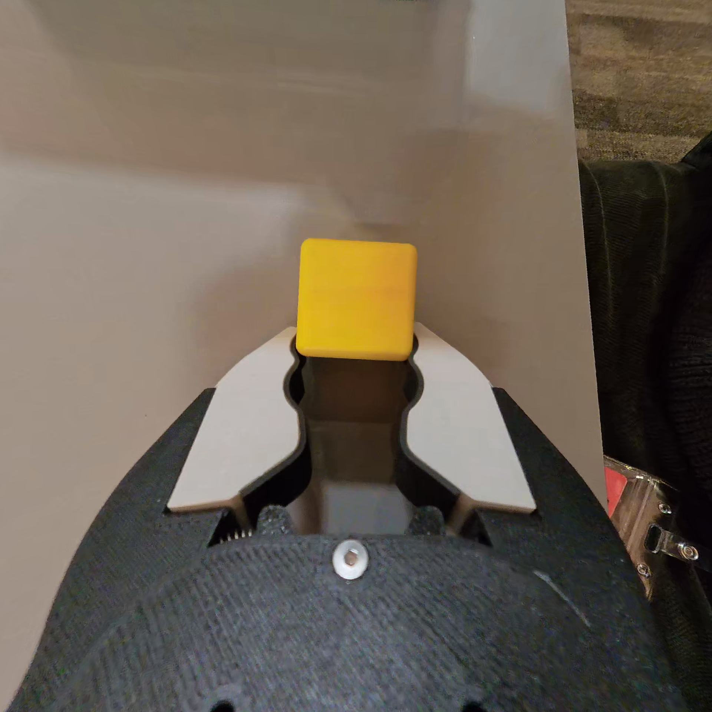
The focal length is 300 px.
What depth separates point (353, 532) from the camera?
0.132 metres

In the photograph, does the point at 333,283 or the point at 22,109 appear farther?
the point at 22,109

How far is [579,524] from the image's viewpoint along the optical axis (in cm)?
5.8

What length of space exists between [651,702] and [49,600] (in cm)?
19.4

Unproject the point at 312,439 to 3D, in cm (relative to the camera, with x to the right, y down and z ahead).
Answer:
(-2.0, 3.9, 13.9)

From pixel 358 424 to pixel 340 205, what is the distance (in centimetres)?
11.5

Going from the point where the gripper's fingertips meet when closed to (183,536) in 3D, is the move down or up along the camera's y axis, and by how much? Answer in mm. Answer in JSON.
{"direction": "down", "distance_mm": 44}

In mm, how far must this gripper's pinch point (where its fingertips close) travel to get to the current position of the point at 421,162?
107

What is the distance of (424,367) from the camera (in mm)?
101

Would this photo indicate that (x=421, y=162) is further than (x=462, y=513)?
Yes

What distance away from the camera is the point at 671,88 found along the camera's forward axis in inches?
41.71

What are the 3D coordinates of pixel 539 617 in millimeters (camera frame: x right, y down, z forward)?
(27, 38, 44)

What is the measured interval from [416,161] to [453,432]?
0.156m

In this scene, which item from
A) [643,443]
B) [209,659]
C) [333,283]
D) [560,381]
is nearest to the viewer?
[209,659]

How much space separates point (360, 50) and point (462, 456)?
232 mm

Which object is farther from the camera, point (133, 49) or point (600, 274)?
point (600, 274)

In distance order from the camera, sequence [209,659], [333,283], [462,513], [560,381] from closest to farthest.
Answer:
[209,659] < [462,513] < [333,283] < [560,381]

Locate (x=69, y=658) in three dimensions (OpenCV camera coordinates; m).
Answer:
(-0.041, 0.043, 0.043)

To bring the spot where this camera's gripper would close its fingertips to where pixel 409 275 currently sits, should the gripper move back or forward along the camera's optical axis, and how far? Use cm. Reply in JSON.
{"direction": "back", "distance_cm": 3.8}

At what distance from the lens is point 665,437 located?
0.188 m

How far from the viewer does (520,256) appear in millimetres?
158

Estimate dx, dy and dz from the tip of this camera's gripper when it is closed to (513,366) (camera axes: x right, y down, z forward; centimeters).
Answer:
(7.9, 1.5, 0.3)

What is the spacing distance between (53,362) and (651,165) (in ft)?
1.424

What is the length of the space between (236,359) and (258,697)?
12.3 cm

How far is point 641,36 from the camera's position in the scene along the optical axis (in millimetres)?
1094

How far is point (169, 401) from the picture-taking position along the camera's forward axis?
14.0cm

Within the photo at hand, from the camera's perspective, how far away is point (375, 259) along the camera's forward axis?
0.346 feet
